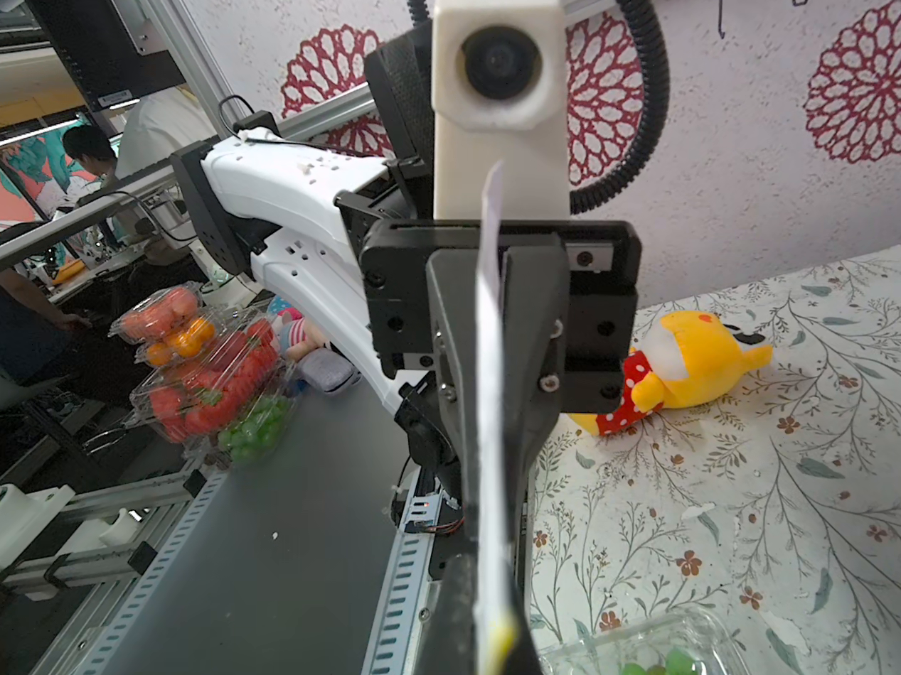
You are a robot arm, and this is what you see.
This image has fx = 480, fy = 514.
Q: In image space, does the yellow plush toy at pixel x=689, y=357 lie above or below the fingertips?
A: Above.
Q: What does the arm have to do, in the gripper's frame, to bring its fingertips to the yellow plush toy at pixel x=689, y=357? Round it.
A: Right 20cm, down 15cm and forward 33cm.
